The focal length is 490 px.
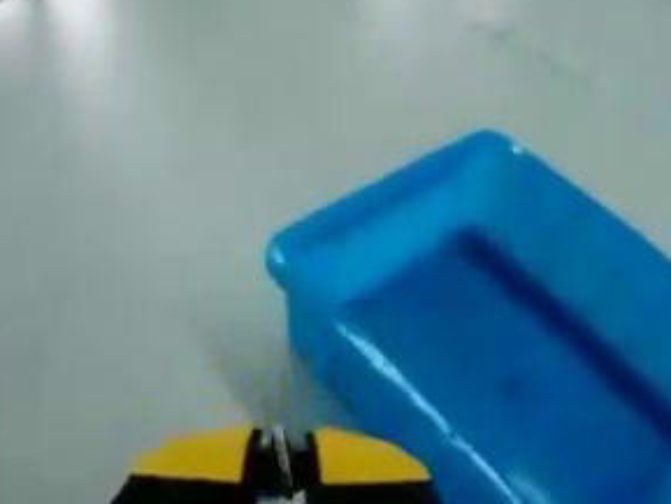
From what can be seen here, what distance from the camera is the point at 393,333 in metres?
0.20

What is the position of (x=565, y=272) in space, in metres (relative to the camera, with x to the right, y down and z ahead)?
(0.101, 0.012, 0.201)

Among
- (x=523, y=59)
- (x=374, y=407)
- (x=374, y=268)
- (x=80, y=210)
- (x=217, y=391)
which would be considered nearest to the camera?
(x=374, y=407)

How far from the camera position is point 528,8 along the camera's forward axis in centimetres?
48.8

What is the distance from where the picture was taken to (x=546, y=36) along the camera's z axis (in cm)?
43.2

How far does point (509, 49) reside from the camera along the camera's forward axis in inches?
15.73

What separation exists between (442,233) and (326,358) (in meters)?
0.09

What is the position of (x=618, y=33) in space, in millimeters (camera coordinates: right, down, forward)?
(342, -239, 470)

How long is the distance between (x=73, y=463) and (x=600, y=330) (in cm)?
21.8

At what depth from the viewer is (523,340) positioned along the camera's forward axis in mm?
200

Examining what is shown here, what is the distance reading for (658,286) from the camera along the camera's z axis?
0.17 m

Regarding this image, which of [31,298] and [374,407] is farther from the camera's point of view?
[31,298]

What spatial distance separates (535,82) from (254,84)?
0.736 feet

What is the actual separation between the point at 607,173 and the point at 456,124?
10.8cm

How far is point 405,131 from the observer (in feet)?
0.98

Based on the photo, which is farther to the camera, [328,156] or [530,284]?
[328,156]

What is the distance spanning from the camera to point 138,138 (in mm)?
281

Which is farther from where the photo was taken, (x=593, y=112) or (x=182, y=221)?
(x=593, y=112)

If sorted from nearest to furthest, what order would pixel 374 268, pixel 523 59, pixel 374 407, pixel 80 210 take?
pixel 374 407 < pixel 374 268 < pixel 80 210 < pixel 523 59

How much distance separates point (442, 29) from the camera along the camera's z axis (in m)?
0.42

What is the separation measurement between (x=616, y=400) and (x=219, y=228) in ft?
0.66

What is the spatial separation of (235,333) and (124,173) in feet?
0.41

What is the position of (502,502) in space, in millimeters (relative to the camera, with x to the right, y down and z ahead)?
(44, 66, 111)
